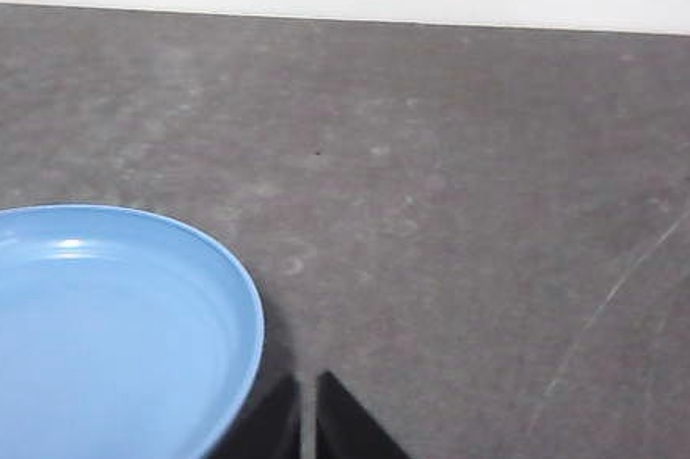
**How long is a straight line from the fingertips to the long pale scratch at pixel <639, 262> (cm)? Return JSON.**
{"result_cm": 29.1}

**How much more must the gripper move forward for its fingers to be level with the blue plate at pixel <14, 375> (cm)? Return JSON.**
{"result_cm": 14.7}

**How much left-right adjustment before the fingers are lined up with the blue plate (cm)? Return JSON. Use signs: + is right.**
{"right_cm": -12.0}

